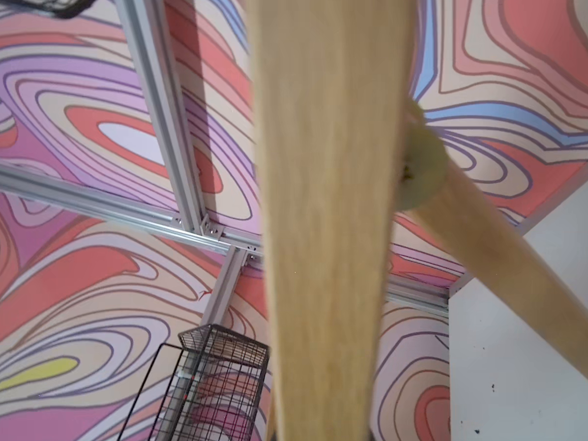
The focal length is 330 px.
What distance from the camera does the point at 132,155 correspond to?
52.5 cm

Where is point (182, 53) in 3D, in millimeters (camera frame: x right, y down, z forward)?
(-118, -167, 384)

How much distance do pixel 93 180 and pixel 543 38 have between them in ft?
2.115

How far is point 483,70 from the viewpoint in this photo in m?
0.303

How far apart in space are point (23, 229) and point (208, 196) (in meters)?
0.316

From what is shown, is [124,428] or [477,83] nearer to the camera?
[477,83]

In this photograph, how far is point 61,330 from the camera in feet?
1.686

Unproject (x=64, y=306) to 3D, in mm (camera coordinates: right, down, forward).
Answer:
(-346, 124, 533)

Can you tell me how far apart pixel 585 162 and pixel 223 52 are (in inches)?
15.83

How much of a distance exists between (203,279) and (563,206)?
1.691 feet

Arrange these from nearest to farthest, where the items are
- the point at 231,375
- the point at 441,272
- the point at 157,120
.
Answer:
the point at 157,120
the point at 231,375
the point at 441,272

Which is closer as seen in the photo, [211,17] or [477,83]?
[477,83]

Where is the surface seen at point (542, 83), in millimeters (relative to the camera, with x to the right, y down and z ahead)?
(231, -118, 293)

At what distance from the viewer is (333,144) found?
0.127ft

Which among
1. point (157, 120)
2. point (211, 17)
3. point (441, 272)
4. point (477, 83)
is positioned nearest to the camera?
point (477, 83)

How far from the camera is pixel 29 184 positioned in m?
0.623

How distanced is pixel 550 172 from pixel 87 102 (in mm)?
579

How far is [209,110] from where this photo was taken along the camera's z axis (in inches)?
17.13

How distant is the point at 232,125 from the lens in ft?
1.455

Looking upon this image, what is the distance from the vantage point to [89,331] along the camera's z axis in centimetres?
51.5

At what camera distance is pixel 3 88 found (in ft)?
1.642

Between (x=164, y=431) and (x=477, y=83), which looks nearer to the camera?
(x=477, y=83)
